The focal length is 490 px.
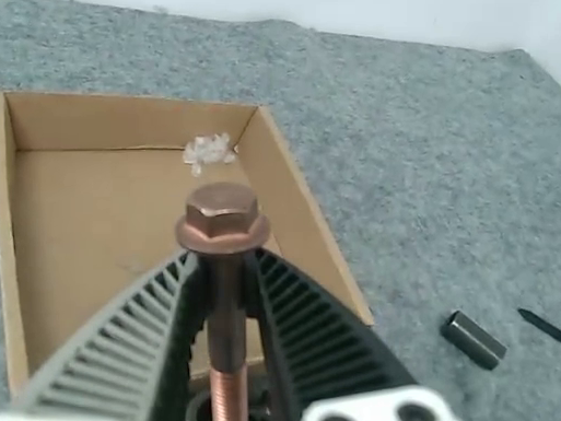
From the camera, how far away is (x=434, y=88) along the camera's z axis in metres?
0.510

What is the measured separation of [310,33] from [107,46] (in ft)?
0.672

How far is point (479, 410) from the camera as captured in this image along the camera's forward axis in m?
0.283

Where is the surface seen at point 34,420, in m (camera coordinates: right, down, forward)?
(-0.036, 0.031, 0.072)

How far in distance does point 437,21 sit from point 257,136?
13.93 inches

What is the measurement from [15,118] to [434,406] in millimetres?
253

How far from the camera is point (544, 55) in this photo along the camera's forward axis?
64.2 centimetres

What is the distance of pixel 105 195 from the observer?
0.272 meters

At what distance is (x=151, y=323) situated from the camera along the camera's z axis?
9.5cm

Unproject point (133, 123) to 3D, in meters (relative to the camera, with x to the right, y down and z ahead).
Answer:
(-0.086, -0.051, 0.286)

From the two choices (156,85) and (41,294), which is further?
(156,85)

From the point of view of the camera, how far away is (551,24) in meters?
0.630

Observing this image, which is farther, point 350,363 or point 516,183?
point 516,183

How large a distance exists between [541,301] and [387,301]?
0.439 ft

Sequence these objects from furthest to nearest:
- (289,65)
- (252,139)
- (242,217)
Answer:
1. (289,65)
2. (252,139)
3. (242,217)

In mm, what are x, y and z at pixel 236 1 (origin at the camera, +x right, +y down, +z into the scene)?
(-39, -188, 439)

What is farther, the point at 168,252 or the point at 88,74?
the point at 88,74

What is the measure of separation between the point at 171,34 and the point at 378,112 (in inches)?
7.51

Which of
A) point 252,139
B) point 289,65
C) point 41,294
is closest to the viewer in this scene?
point 41,294

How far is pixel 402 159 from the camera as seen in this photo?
40.9 cm

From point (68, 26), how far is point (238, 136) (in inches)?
6.16

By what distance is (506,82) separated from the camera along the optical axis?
1.918 feet

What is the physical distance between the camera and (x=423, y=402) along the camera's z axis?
0.076 m
